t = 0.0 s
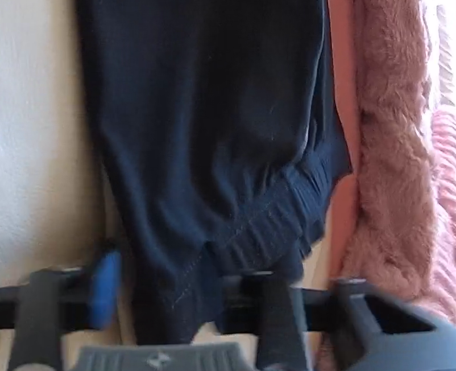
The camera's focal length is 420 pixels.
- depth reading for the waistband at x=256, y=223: 223mm.
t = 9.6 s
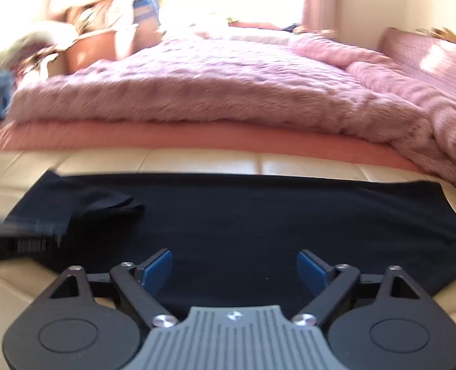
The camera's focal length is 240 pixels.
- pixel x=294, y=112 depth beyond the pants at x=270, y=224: 171mm.
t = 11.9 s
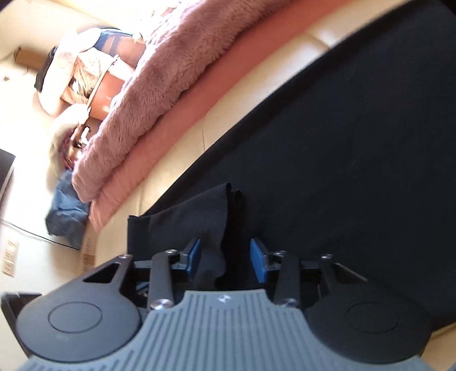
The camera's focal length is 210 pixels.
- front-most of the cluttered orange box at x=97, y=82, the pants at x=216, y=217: The pants.
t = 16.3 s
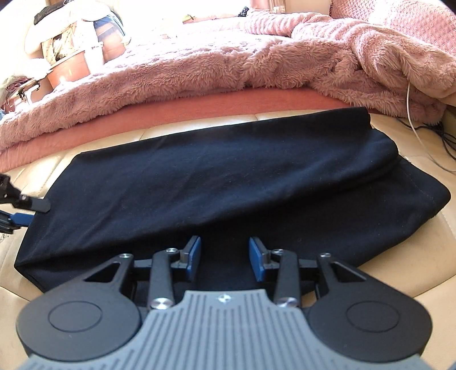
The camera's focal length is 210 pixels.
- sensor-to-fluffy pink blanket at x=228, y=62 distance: 361mm.
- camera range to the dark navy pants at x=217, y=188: 181mm.
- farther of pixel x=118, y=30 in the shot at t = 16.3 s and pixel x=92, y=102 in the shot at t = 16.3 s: Pixel x=118, y=30 in the shot at t = 16.3 s.
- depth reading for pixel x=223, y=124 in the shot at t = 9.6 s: 452mm.
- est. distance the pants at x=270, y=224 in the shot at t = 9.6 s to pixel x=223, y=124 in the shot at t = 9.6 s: 256mm.
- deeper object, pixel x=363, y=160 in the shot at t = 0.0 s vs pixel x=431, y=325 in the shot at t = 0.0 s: Pixel x=363, y=160 in the shot at t = 0.0 s.
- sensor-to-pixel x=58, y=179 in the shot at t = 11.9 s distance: 1200mm.
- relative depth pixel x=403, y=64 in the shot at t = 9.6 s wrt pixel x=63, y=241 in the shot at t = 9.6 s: 1186mm.
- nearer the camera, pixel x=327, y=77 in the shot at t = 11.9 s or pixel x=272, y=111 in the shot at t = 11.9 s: Pixel x=327, y=77 in the shot at t = 11.9 s.
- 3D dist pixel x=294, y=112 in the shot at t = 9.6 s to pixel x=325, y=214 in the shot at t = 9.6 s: 239mm.
